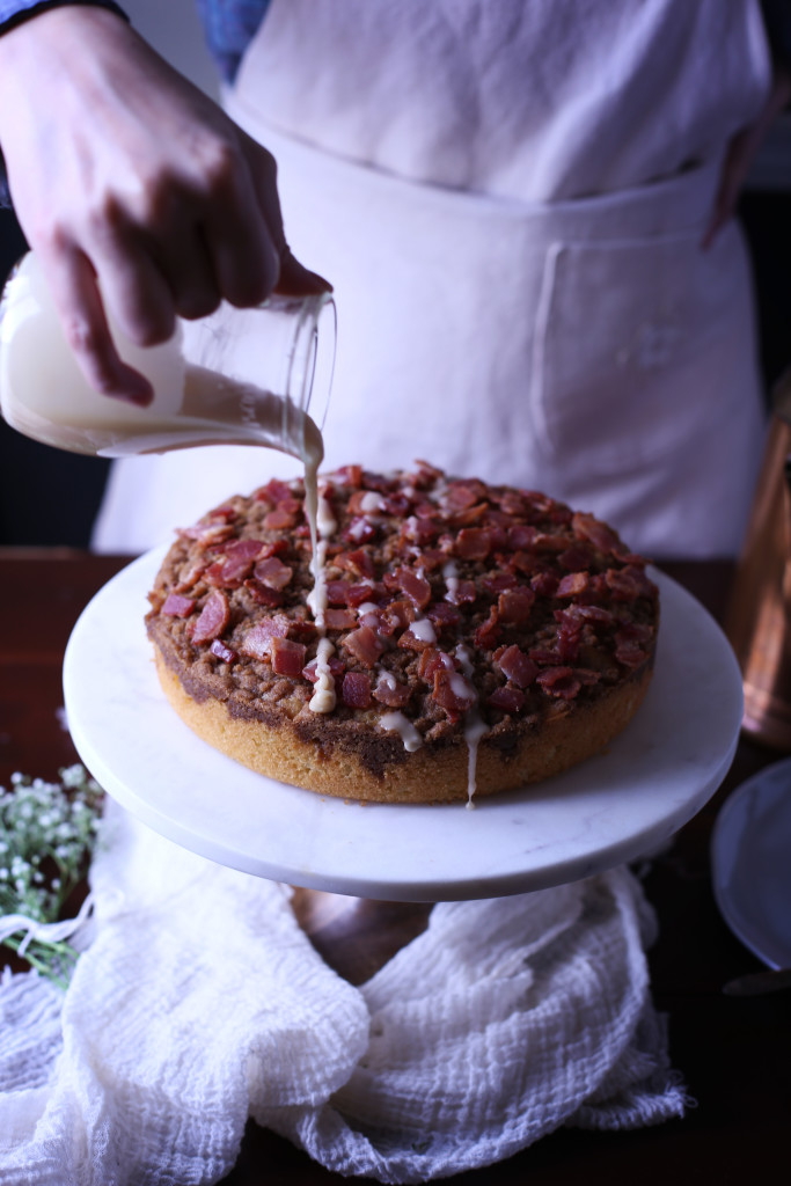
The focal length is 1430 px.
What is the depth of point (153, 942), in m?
0.685
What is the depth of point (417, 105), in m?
0.887
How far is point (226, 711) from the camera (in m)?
0.638
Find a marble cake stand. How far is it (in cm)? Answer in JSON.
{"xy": [401, 834], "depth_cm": 61.4}
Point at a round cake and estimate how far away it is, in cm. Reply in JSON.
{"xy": [402, 634], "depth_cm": 65.2}
